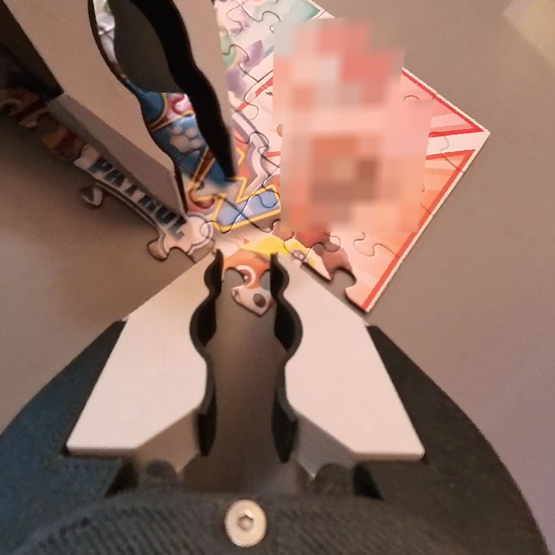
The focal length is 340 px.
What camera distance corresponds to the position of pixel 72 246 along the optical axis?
14.8 cm

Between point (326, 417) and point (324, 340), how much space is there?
23 millimetres

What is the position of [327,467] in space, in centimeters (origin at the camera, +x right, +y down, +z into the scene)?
(0.8, 3.3, 6.0)

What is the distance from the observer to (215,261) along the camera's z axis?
0.122 m

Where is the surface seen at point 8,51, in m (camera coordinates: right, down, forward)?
(-0.075, -0.063, 0.091)

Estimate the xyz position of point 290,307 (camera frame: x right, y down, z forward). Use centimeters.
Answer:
(0.3, 0.9, 10.1)

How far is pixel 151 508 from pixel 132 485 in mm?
15

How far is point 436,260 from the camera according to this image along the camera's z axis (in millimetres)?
183

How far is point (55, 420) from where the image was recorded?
0.063 m

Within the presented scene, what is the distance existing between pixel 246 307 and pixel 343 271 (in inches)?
2.02

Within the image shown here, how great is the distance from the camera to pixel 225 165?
6.43 inches

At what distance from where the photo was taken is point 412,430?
0.069m

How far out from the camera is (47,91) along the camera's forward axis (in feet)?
0.328

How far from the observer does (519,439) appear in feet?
0.551

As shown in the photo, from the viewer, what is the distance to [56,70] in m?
0.099

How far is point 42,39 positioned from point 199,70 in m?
0.055
